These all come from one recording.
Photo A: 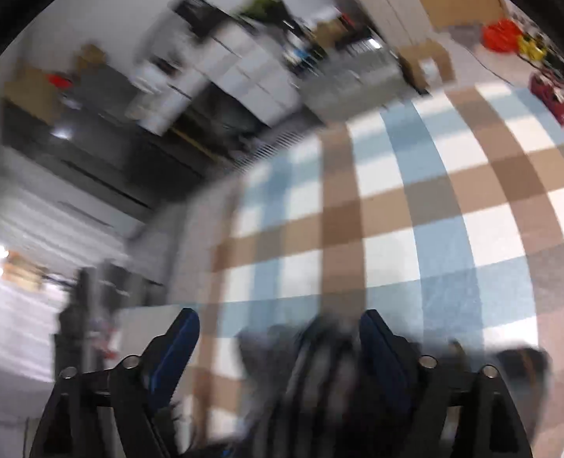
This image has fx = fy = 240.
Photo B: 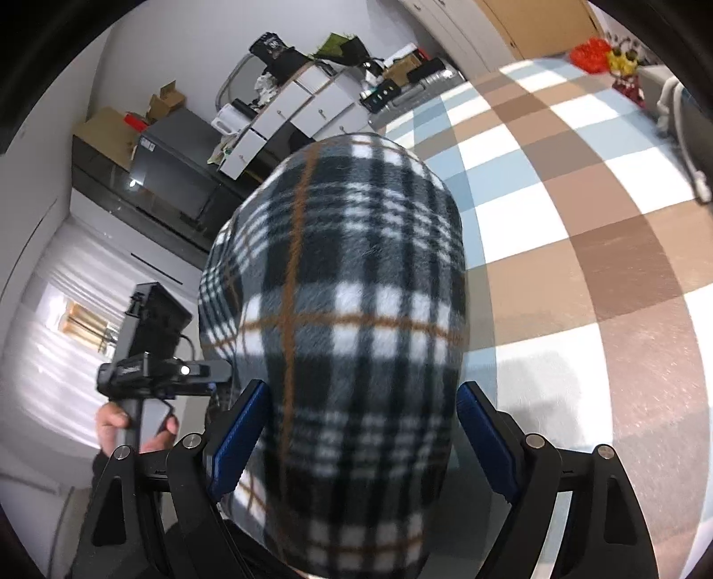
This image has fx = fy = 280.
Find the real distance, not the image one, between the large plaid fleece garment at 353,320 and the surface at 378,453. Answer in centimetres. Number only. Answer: 5.1
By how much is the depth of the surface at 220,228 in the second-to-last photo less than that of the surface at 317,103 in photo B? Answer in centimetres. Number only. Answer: 56.2
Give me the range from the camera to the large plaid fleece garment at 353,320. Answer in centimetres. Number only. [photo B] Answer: 10.1
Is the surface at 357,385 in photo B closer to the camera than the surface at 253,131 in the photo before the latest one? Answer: Yes
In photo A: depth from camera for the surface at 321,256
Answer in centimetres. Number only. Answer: 30.7
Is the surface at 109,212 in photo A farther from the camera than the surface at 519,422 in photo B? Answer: Yes
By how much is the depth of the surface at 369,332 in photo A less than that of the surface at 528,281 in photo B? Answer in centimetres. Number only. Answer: 5.5
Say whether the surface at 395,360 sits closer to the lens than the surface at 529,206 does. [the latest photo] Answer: Yes
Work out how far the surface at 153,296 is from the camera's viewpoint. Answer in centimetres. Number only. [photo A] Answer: 161.7
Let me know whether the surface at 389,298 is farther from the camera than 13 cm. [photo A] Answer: Yes
